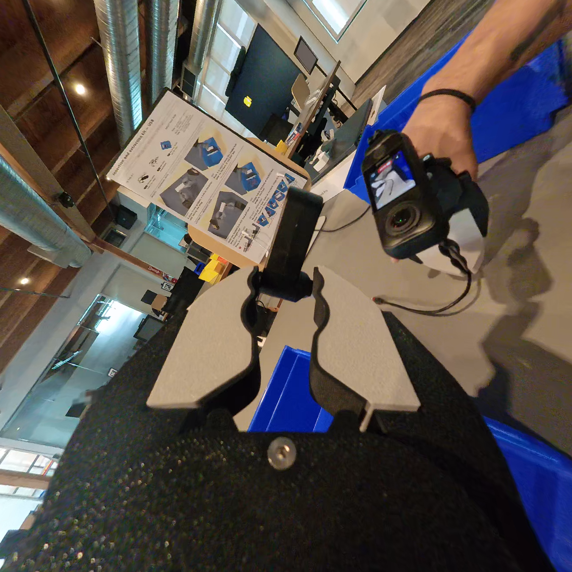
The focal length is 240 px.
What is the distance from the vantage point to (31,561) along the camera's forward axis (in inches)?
1.54

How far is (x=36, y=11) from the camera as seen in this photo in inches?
96.26

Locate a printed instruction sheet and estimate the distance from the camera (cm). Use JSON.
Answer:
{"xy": [201, 173], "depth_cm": 64.1}

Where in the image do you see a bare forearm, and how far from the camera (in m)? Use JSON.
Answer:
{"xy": [470, 71], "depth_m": 0.224}

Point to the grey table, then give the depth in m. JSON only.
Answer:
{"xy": [365, 263], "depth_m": 0.486}

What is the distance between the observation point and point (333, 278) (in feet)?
0.371

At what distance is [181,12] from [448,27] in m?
4.599

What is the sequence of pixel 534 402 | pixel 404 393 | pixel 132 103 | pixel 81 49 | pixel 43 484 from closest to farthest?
pixel 404 393 < pixel 534 402 < pixel 81 49 < pixel 132 103 < pixel 43 484

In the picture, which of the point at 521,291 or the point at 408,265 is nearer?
the point at 521,291

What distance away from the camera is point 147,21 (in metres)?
3.192

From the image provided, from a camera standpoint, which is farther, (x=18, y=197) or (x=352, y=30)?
(x=352, y=30)

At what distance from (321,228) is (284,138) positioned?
10.242 ft

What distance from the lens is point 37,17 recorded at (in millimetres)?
2493

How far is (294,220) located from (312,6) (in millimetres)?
6218

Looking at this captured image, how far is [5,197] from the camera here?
7.164 ft

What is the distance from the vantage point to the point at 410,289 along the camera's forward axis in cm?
36.4

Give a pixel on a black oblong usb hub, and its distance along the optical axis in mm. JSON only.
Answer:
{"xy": [297, 225], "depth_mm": 124}

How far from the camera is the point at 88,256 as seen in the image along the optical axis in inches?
193.61

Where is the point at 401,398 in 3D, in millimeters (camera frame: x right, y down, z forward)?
(30, 30, 63)

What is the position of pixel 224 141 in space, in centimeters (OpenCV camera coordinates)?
(-16.8, -39.6, 65.6)

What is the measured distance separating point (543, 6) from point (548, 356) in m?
0.297

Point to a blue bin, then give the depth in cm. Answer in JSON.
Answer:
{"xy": [510, 102], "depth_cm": 29.6}
